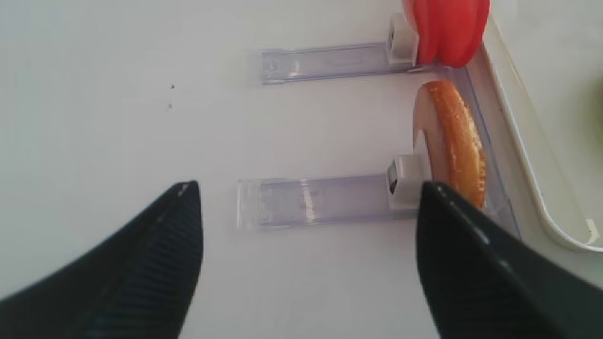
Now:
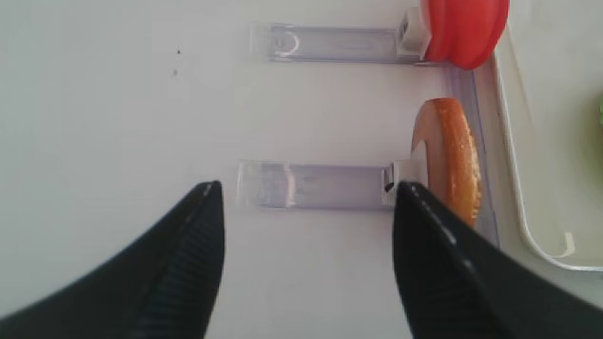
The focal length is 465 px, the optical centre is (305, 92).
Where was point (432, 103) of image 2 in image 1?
[424, 88]
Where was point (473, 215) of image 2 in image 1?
[480, 187]
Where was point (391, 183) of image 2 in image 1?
[395, 180]
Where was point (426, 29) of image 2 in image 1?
[413, 30]
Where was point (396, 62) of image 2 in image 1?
[389, 72]
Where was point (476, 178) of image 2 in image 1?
[477, 147]
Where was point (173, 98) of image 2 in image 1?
[168, 129]
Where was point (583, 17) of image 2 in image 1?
[571, 11]
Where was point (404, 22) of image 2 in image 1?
[391, 30]
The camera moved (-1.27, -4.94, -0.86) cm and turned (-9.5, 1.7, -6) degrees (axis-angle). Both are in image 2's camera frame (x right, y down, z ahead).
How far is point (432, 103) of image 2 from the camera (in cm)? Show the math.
Match in image 1: (424, 88)
Lens distortion: small
Corrected for the turn = (424, 88) rotated by (9.5, -1.7, 6) degrees = (415, 22)
Shift in y = 22 − 103 = -81 px
Pixels from centre = 22 − 92 = -70 px
Depth = (focal length × move down − pixels from centre × move ahead) / shift = (465 × (-4.94) − (-70) × (-0.86)) / (-81) = (-2297.1 − 60.2) / (-81) = -2357.3 / (-81) = 29.1 cm
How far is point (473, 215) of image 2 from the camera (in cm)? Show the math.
Match in image 1: (480, 187)
Lens distortion: small
Corrected for the turn = (480, 187) rotated by (9.5, -1.7, 6) degrees = (454, 125)
Shift in y = 125 − 215 = -90 px
Pixels from centre = 125 − 92 = 33 px
Depth = (focal length × move down − pixels from centre × move ahead) / shift = (465 × (-4.94) − 33 × (-0.86)) / (-90) = (-2297.1 − (-28.38)) / (-90) = -2268.72 / (-90) = 25.2 cm
